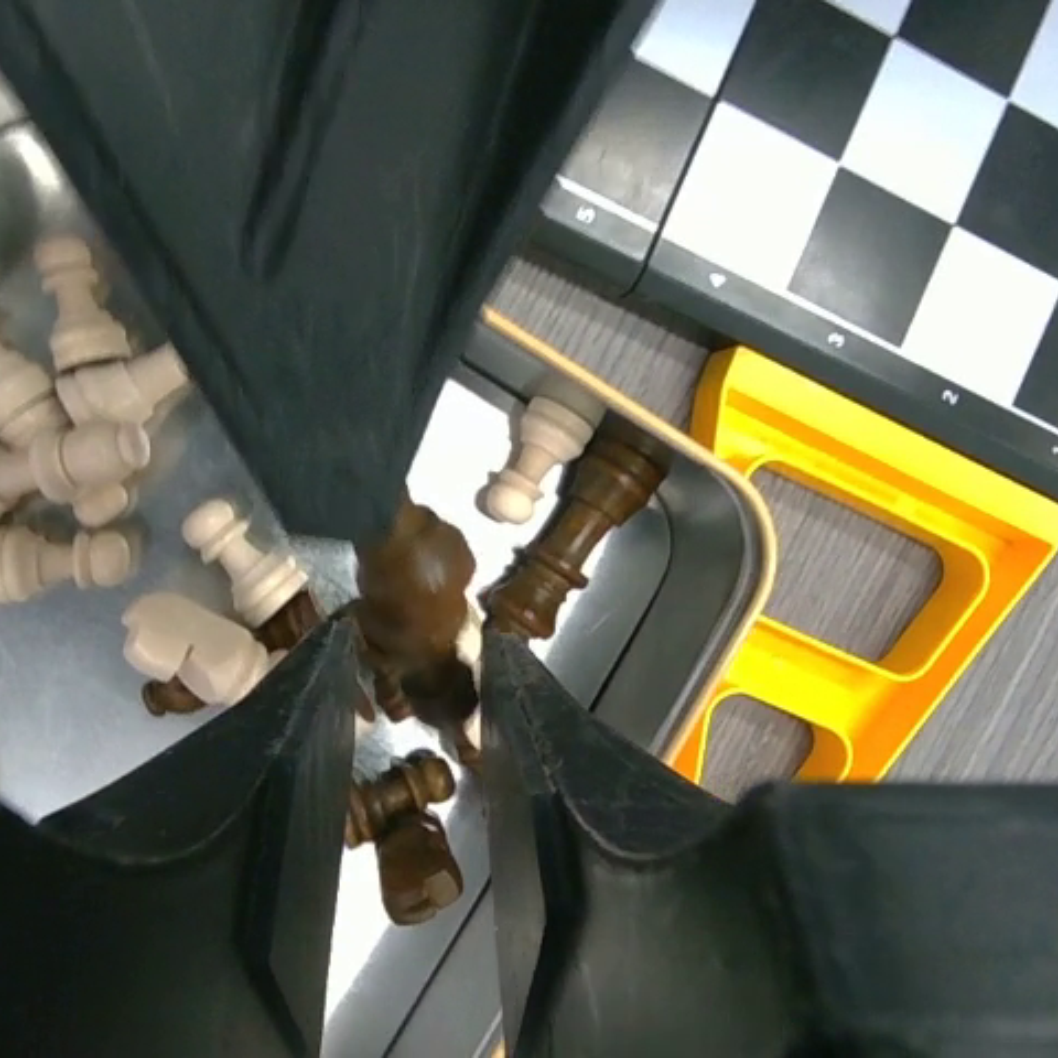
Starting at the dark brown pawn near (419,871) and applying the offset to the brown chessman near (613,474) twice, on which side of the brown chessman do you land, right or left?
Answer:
right
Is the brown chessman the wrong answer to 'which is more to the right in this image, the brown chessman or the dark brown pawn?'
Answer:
no
